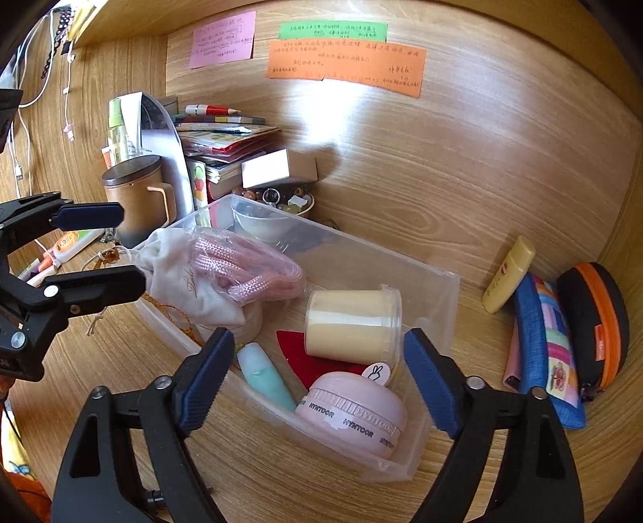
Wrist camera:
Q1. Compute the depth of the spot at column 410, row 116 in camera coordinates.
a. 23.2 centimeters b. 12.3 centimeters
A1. a

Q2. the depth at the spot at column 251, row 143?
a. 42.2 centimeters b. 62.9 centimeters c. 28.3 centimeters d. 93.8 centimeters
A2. c

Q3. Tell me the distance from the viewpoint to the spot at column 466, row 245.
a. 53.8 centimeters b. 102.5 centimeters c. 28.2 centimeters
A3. c

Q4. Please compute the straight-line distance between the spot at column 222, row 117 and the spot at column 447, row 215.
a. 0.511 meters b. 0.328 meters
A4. b

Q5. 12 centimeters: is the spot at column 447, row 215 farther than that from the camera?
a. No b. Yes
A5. b

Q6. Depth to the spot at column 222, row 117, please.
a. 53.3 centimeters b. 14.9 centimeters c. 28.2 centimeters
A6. c

